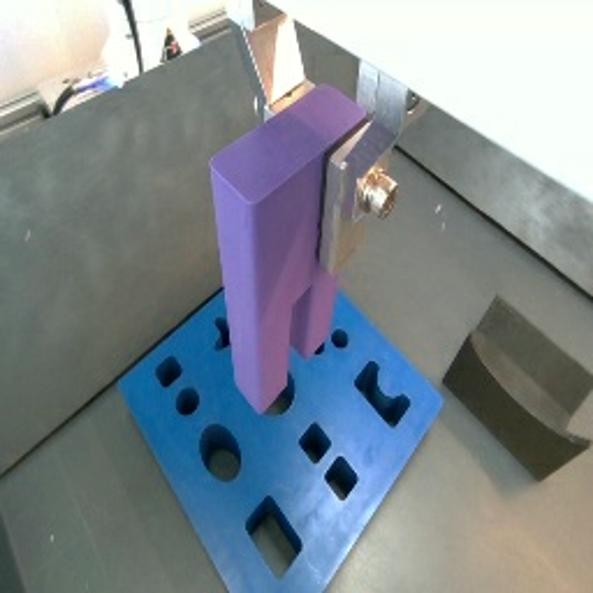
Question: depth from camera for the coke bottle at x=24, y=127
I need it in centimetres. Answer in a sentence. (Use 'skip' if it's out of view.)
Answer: skip

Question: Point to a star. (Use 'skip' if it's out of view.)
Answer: skip

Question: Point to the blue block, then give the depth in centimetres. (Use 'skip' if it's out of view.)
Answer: x=290, y=441, 33.4 cm

